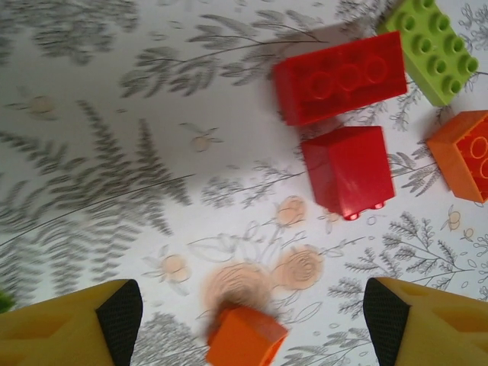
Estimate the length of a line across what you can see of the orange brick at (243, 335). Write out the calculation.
Real size ≈ 4.6 cm
Edges: (209, 335), (287, 335)
Size in the image = 287 − 209 = 78 px
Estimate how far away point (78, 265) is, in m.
0.15
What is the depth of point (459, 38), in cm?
16.8
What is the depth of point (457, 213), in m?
0.21
